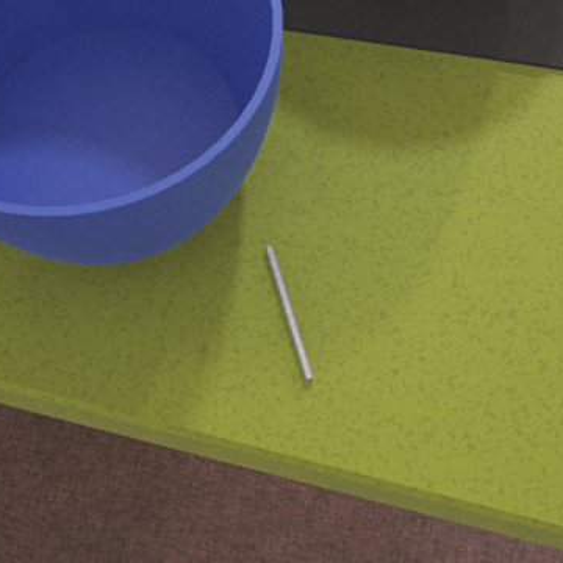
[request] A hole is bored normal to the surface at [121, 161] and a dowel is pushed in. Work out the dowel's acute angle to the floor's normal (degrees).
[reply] 0°
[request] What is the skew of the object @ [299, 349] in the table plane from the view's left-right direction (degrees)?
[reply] 74°
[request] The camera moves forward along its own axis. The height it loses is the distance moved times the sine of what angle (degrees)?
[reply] 68°
